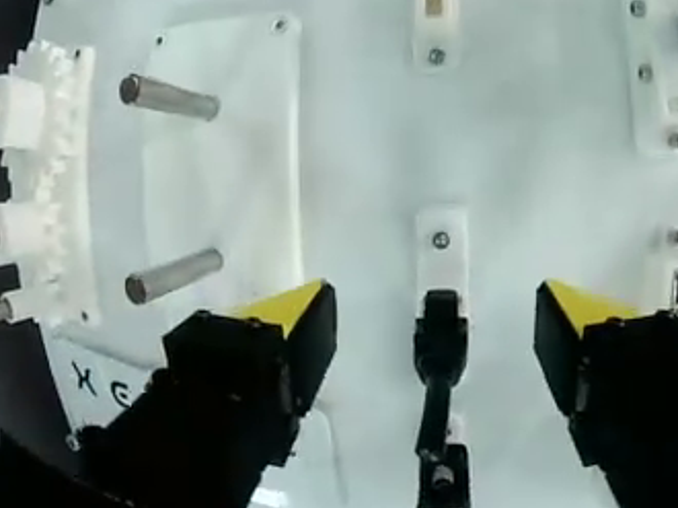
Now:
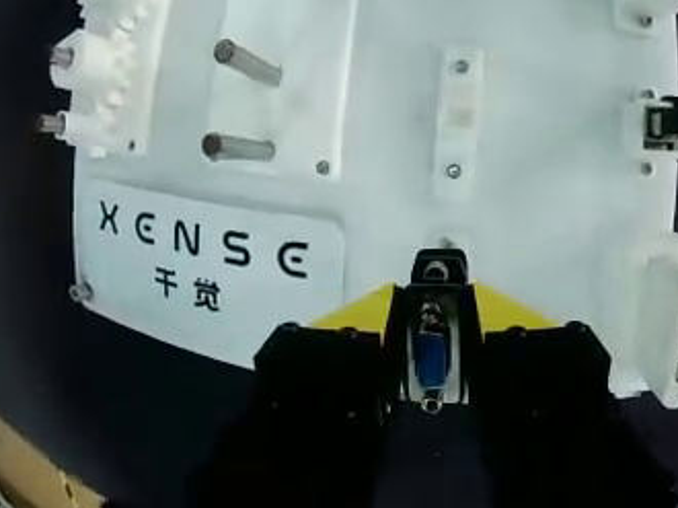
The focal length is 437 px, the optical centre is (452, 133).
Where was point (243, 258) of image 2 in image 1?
hidden
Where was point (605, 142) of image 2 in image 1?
[623, 299]
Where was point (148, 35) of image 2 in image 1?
[72, 193]
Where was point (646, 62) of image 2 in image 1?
[673, 192]
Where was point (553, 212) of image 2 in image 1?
hidden
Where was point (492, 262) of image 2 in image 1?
[496, 434]
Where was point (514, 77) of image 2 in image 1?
[509, 238]
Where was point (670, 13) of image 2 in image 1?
out of view
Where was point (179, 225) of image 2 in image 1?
hidden
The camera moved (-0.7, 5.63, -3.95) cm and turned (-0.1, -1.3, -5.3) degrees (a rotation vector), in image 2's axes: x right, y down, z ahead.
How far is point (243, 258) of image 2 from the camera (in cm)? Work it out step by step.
Same point in image 1: hidden, so can't triangulate
Depth by eye: about 16.4 cm
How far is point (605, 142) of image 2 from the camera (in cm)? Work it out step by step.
Same point in image 1: (623, 299)
Lens distortion: too large to triangulate
Depth by eye: about 16.9 cm
